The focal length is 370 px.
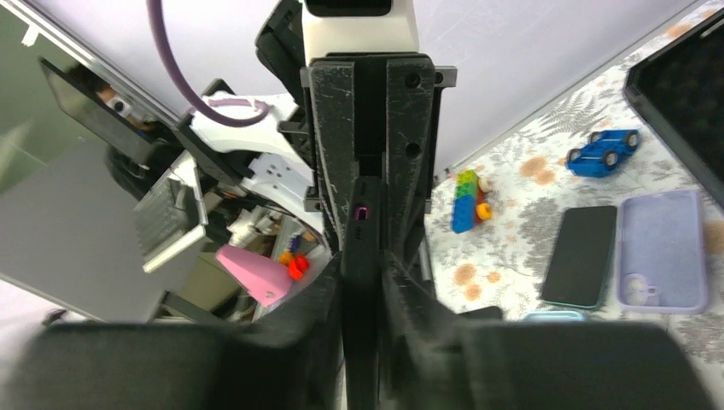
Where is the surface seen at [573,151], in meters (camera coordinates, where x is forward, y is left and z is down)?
(0.529, -0.300, -0.083)

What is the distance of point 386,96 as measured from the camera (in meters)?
0.183

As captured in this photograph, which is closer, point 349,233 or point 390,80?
point 349,233

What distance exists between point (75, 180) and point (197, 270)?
47.71 inches

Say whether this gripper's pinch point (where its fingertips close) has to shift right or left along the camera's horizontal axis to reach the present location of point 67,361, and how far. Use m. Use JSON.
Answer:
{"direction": "left", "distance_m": 0.025}

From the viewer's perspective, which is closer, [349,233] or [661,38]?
[349,233]

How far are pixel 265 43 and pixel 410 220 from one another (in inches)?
6.38

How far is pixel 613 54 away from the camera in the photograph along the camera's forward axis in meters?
0.698

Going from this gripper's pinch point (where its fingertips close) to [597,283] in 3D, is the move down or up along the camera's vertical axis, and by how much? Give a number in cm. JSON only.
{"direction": "down", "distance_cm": 6.7}

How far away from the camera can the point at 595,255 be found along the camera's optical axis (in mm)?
447

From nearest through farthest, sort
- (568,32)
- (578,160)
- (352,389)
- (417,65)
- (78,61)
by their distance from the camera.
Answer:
(352,389) < (417,65) < (578,160) < (568,32) < (78,61)

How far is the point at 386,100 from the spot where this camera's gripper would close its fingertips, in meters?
0.080

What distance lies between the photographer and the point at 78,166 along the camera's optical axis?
84.14 inches

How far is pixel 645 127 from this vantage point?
0.516 m

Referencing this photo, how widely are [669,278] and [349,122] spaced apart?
399 millimetres

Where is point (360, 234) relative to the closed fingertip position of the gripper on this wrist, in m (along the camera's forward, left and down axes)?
(-0.021, 0.001, -0.010)

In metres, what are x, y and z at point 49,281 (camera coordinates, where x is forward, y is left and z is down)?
(1.791, 1.552, 0.354)

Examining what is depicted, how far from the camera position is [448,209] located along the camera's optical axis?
72.2 centimetres

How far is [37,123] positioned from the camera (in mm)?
2568

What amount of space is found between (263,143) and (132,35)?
543 millimetres

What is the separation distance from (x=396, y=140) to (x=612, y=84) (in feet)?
2.020

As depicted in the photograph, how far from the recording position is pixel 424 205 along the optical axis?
0.215 metres

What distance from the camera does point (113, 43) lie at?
0.736 meters

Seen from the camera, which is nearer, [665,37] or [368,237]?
[368,237]

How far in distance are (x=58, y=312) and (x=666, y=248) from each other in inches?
98.68

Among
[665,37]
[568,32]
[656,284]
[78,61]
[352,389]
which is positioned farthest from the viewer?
[78,61]

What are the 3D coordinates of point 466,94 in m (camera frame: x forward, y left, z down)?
(0.783, -0.215, -0.244)
